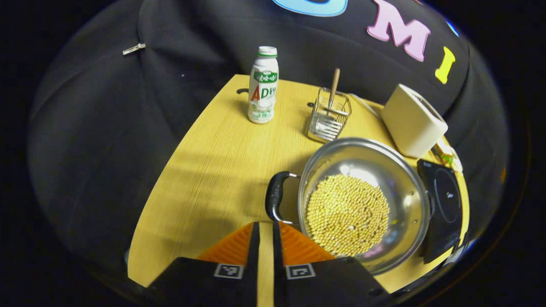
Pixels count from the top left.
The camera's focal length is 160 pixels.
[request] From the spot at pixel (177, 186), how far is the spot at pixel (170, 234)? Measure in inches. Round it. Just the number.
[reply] 4
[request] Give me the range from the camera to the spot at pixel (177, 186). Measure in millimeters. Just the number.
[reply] 237
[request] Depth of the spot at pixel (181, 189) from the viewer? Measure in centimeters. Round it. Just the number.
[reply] 24
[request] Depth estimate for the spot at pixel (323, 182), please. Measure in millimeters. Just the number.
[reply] 280
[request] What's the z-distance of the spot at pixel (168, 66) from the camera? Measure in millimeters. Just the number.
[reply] 447
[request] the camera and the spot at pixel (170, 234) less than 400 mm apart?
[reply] Yes
